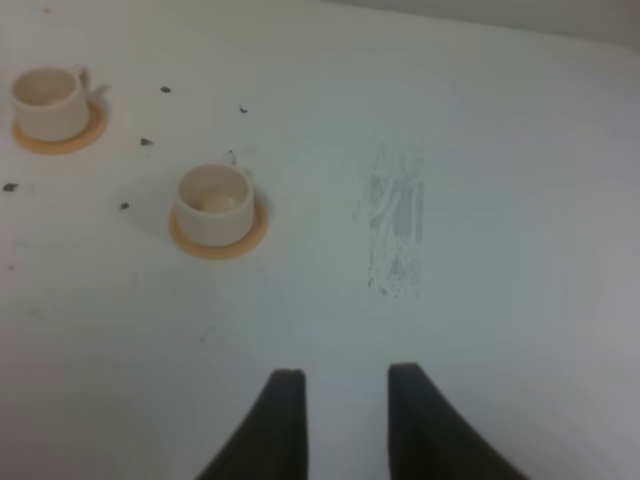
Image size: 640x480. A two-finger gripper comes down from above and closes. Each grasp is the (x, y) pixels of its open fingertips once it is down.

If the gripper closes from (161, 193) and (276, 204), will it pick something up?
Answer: Yes

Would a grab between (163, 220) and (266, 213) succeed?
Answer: Yes

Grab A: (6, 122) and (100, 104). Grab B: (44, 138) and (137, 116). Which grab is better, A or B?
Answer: A

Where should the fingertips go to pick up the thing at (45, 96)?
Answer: [[4, 123], [102, 104]]

